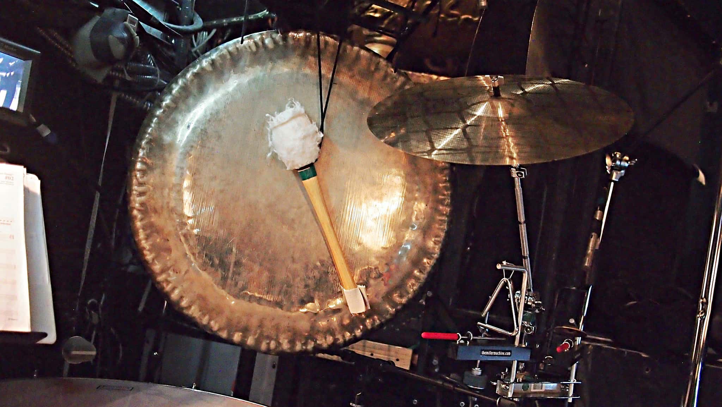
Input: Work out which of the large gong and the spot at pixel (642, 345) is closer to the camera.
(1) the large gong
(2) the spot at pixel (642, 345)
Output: 1
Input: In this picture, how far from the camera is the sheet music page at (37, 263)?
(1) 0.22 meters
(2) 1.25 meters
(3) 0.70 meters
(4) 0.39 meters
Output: 2
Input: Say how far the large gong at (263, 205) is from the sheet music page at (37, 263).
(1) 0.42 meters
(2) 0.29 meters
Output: 1
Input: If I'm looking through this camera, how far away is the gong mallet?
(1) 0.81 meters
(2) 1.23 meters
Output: 2
